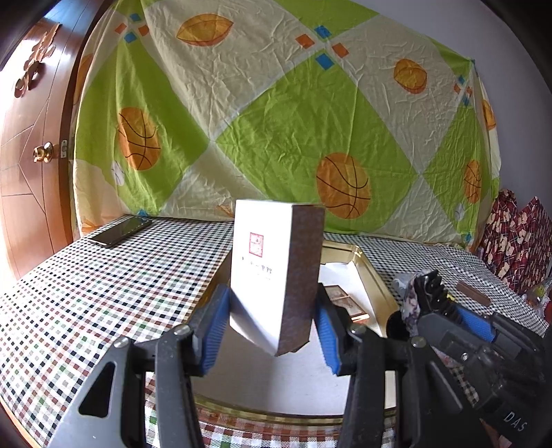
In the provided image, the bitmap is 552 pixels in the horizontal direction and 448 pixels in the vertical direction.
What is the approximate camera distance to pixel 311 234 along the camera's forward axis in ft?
0.295

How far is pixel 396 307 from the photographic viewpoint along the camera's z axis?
0.602ft

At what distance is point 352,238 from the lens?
52.5 cm

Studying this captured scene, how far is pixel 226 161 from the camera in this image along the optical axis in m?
0.460

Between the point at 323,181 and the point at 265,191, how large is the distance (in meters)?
0.138

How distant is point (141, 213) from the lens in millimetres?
474

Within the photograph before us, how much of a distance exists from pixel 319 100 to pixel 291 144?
12.9 centimetres

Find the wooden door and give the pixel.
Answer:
(31, 172)

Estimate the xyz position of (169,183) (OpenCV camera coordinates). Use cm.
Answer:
(-24.1, -12.6, 45.4)

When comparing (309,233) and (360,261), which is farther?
(360,261)

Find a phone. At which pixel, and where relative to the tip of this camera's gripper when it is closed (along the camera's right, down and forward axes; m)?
(121, 233), offset (-0.313, -0.040, 0.235)

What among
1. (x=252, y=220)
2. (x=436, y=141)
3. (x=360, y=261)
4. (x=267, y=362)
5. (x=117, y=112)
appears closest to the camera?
(x=252, y=220)

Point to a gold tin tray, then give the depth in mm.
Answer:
[378, 286], 238 mm

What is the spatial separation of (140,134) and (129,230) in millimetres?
232

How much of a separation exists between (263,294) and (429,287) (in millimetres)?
101

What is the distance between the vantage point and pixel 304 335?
4.00 inches

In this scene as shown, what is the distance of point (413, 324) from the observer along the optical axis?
0.328 feet

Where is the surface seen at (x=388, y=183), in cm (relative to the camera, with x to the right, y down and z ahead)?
(31.0, -13.5, 47.6)

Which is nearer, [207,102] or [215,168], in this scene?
[207,102]

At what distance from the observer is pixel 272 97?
39.0 centimetres
